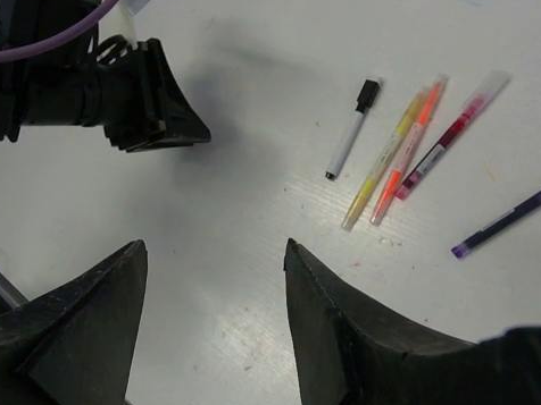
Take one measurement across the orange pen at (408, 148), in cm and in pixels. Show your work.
Actual size: about 15.5 cm
Endpoints: (372, 224), (444, 76)
Size in pixels = sqrt((444 - 372)^2 + (224 - 76)^2) = 165 px
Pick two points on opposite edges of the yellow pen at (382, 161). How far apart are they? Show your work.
Actual size: about 15.3 cm
Endpoints: (344, 229), (425, 88)
Size in pixels = sqrt((425 - 344)^2 + (229 - 88)^2) = 163 px
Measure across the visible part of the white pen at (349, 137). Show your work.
Actual size: about 10.5 cm
Endpoints: (331, 180), (374, 81)
Size in pixels = sqrt((374 - 331)^2 + (180 - 81)^2) = 108 px
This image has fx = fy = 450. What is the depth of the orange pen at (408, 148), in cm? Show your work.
Distance = focal length * actual size / size in pixels = 450 * 15.5 / 165 = 42.3 cm
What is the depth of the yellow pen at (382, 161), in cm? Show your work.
Distance = focal length * actual size / size in pixels = 450 * 15.3 / 163 = 42.2 cm
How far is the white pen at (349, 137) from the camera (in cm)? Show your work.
Distance = focal length * actual size / size in pixels = 450 * 10.5 / 108 = 43.8 cm
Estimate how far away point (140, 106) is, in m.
0.422
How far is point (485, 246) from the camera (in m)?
0.367
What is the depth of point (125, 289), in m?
0.120
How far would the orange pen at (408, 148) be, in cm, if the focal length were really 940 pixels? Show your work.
Distance = focal length * actual size / size in pixels = 940 * 15.5 / 165 = 88.3 cm
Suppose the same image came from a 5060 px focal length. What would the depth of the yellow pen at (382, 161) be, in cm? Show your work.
Distance = focal length * actual size / size in pixels = 5060 * 15.3 / 163 = 475.0 cm
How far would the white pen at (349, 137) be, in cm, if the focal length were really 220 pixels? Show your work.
Distance = focal length * actual size / size in pixels = 220 * 10.5 / 108 = 21.4 cm
